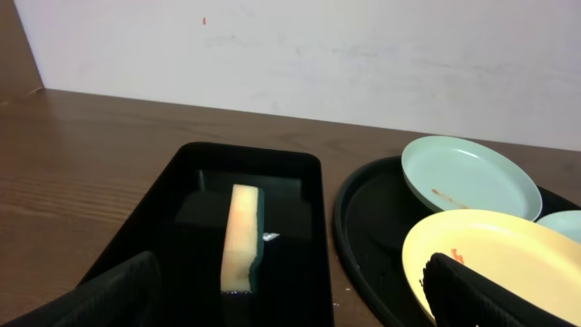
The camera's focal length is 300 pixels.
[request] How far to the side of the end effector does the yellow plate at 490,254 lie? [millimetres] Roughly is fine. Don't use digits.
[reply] two hundred seven millimetres right
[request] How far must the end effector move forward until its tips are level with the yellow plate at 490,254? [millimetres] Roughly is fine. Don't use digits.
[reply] one hundred sixty-two millimetres
